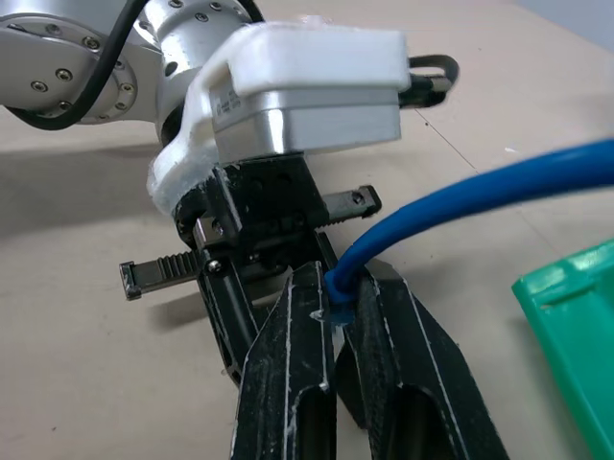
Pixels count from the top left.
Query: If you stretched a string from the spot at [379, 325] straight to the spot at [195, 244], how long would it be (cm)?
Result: 9.4 cm
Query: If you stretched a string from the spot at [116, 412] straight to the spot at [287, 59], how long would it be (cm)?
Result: 12.0 cm
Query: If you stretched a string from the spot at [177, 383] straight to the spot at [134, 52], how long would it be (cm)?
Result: 12.8 cm
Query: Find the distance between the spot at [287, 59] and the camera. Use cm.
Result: 7.9 cm
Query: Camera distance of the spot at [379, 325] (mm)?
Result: 68 mm
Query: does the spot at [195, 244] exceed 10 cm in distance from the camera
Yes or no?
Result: Yes
